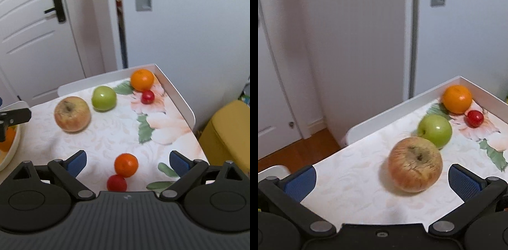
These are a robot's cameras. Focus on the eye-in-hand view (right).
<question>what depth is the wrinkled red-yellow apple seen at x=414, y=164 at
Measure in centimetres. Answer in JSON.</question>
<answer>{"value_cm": 23.3}</answer>
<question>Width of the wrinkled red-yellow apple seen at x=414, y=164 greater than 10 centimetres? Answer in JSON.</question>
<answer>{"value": false}</answer>
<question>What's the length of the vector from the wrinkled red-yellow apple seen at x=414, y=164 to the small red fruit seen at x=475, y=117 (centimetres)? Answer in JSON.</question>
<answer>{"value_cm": 17.8}</answer>
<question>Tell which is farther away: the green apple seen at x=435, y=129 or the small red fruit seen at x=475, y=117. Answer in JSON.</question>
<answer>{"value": "small red fruit"}</answer>
